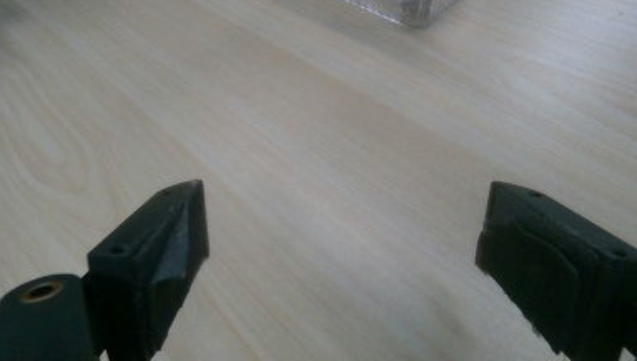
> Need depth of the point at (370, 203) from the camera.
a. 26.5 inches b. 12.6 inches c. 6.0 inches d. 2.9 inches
c
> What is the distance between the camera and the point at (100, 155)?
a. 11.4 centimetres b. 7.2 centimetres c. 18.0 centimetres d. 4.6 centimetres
c
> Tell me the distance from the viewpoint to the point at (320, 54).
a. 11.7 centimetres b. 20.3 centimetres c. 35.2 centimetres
b
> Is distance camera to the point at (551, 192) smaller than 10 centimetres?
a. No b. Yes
a
